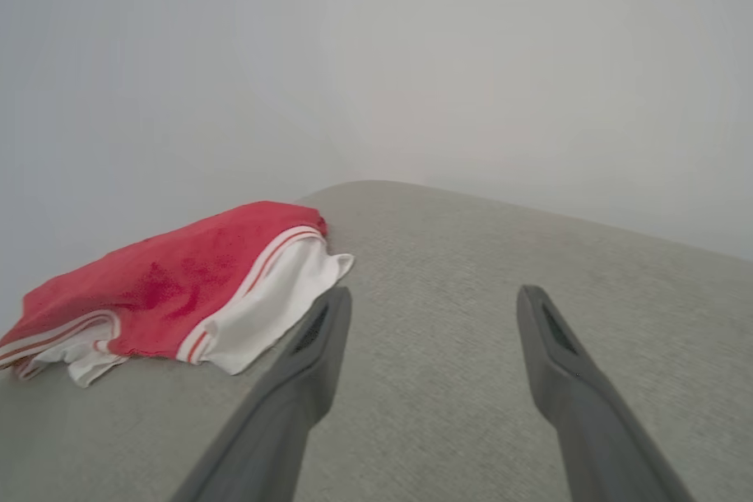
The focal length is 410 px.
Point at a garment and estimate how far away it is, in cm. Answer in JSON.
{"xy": [192, 297], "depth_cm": 32.1}
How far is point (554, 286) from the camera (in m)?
0.285
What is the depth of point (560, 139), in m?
0.481
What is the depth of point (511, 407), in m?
0.206
